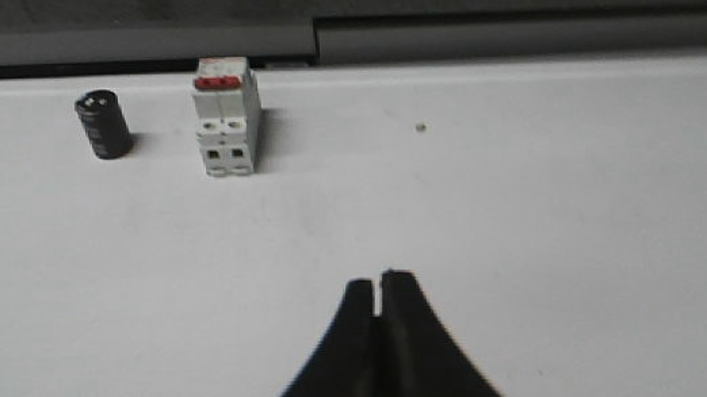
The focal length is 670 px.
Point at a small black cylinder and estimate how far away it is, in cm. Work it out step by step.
Location: (98, 107)
Endpoints: (92, 92), (116, 157)
Span in pixels = sqrt((116 - 92)**2 + (157 - 92)**2) = 69 px
Real span ~ 5.1 cm
Depth = focal length * real span / span in pixels = 670 * 5.1 / 69 = 49.5 cm
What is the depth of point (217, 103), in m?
0.470
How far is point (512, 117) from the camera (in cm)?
54.2
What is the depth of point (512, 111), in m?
0.547
